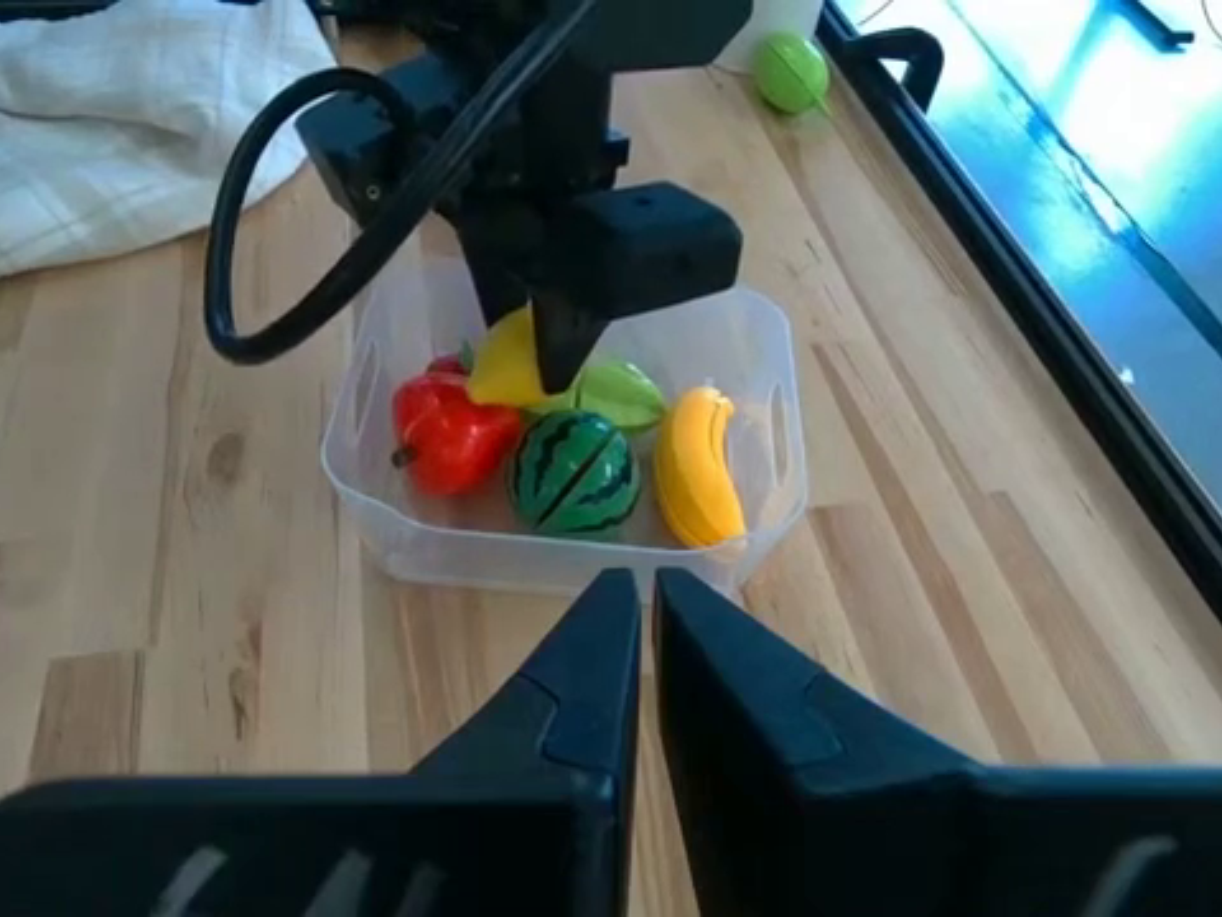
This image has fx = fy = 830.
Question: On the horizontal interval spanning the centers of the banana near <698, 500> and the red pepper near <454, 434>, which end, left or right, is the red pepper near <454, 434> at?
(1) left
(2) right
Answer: 1

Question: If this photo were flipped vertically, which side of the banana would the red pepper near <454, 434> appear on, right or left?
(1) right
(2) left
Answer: 2

